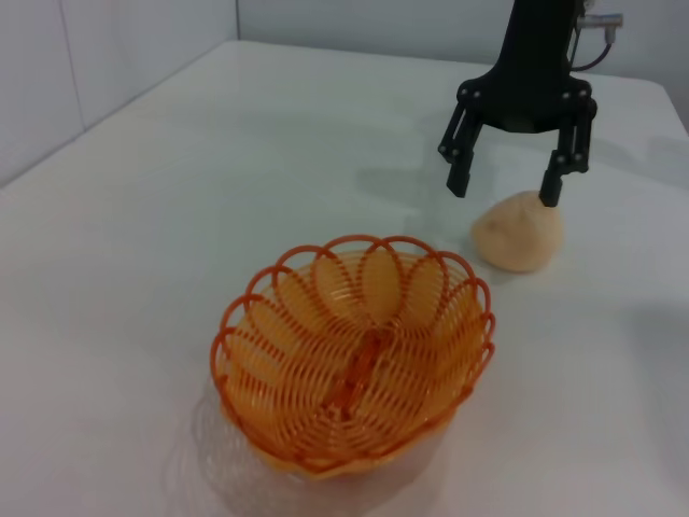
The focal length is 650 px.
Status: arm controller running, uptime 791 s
The egg yolk pastry at (x=519, y=232) — depth in mm? 443
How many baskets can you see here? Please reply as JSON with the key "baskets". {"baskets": 1}
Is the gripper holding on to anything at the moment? No, its fingers are open and it isn't holding anything.
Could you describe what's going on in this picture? An orange woven basket with a looped, reddish rim sits on a pale, smooth surface. Beyond it, a dark two-fingered gripper is near a rounded, beige object. Plain, light-coloured panels stand along the edges of the surface.
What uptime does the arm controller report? 791 s
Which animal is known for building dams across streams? The beaver
